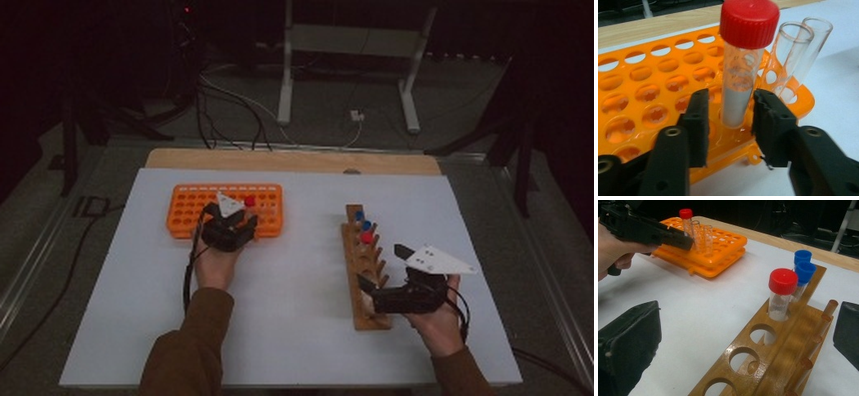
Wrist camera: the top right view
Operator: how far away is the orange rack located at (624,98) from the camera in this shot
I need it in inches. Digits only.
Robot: 4.8
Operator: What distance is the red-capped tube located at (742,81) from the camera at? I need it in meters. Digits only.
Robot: 0.073
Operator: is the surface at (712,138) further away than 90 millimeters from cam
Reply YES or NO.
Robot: YES
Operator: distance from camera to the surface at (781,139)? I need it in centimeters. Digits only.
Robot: 7.4
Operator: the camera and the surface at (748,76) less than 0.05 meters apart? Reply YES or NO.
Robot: NO
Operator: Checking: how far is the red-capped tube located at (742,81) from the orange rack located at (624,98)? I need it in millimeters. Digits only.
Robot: 94
